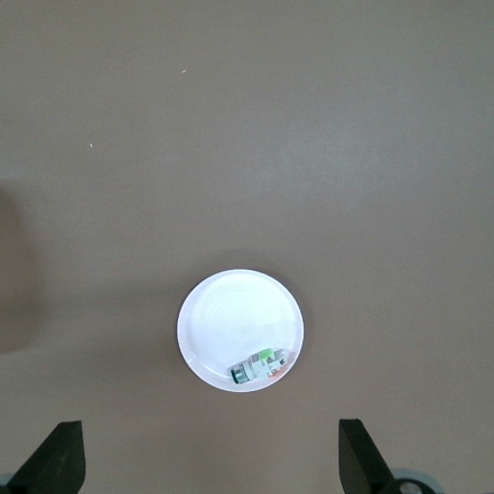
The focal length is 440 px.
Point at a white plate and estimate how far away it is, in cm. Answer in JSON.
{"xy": [239, 314], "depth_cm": 64.1}
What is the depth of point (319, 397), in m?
0.661
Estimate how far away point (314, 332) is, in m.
0.647
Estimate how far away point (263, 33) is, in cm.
59.1
